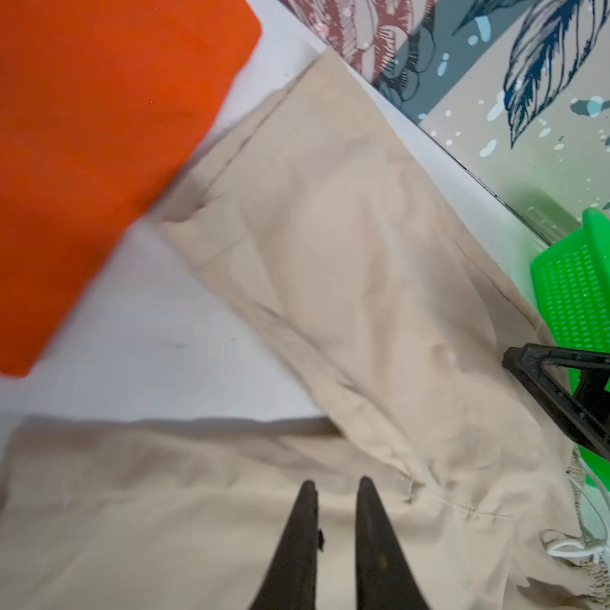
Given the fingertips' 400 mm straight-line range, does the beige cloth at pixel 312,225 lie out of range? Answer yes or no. No
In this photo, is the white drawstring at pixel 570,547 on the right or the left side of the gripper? Right
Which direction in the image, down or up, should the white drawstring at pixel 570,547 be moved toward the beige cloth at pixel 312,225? Up
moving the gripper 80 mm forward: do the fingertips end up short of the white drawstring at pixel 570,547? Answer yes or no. Yes
